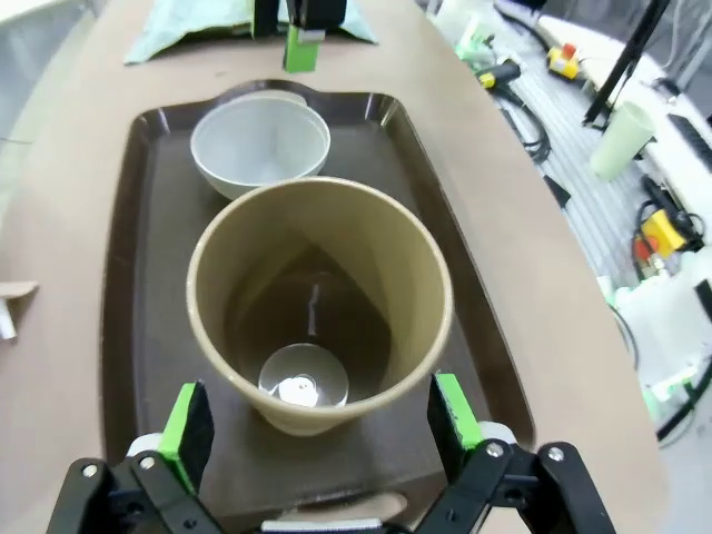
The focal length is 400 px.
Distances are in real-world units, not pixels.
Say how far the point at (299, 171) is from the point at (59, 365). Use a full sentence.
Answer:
The point at (299, 171) and the point at (59, 365) sit about 10.2 inches from each other.
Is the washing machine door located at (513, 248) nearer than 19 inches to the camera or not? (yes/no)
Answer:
I can't tell, because I don't see any washing machine door.
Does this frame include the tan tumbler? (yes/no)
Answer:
yes
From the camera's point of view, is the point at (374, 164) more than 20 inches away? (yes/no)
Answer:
no
